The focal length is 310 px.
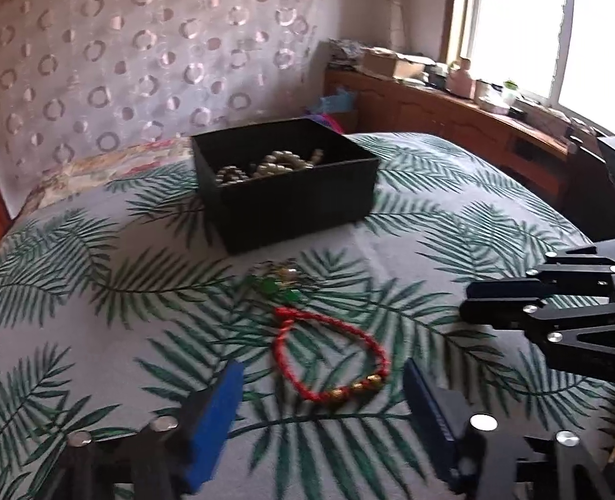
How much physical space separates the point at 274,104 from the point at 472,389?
2224 mm

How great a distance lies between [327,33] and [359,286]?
2.341m

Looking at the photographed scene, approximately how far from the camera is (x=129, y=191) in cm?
30.5

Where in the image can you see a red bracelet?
(328, 362)

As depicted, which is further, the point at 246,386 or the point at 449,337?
the point at 449,337

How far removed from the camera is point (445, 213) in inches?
11.09

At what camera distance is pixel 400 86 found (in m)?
1.518

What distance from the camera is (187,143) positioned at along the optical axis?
123.9 cm

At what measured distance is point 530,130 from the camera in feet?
3.428

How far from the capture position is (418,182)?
0.329 meters

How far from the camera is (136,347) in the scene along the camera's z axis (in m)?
0.155

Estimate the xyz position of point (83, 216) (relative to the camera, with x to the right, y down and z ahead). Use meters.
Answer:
(-0.241, -0.043, 0.268)

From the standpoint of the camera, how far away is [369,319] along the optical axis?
0.586 feet

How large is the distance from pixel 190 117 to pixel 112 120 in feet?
1.747

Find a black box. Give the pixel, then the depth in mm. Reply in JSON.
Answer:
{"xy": [282, 193], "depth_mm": 207}

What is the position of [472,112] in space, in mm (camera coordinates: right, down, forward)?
(745, -661, 1187)

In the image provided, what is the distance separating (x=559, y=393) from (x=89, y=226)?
0.414 m

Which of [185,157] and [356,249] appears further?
[185,157]

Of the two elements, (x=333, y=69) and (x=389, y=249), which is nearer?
(x=389, y=249)
